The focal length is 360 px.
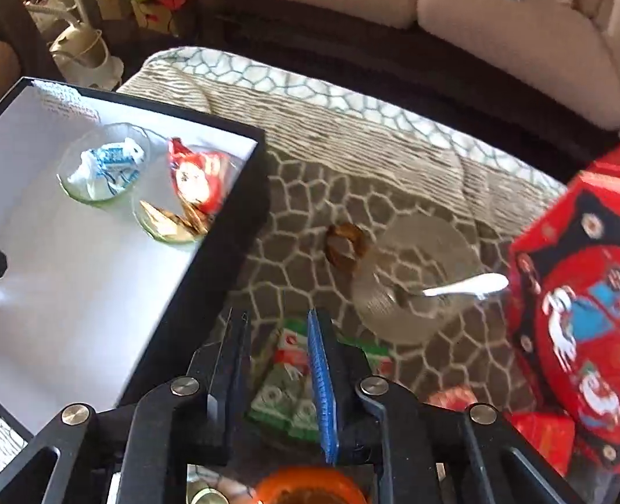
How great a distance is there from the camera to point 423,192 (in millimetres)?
384

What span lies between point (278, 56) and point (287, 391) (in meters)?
1.020

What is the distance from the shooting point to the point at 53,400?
0.853 feet

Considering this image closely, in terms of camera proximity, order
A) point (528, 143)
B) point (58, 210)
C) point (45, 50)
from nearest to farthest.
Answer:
point (58, 210), point (45, 50), point (528, 143)

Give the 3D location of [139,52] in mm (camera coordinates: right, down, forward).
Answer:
(-622, -738, 1067)

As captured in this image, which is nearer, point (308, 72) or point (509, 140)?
point (509, 140)

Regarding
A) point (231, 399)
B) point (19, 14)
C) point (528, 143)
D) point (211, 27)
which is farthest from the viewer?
point (211, 27)

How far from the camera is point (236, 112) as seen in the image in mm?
416

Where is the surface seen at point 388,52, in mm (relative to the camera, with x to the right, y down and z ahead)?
(215, -514, 816)

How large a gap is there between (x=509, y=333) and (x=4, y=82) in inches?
40.99

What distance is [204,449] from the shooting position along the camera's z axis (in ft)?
0.213

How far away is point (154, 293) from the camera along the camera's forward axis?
31.5cm

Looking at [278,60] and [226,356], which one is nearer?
[226,356]

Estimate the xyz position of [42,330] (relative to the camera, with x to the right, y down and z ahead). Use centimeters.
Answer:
(-27.0, 8.6, 28.6)

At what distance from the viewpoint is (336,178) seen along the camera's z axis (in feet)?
1.263

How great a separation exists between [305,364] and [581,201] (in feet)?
0.793

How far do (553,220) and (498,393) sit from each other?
178mm

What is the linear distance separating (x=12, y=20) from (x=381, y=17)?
0.890 meters

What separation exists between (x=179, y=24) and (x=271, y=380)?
1.252m

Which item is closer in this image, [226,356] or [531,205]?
[226,356]

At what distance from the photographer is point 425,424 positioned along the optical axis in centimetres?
6.8

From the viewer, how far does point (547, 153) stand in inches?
32.97

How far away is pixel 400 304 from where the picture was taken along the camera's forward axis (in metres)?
0.329
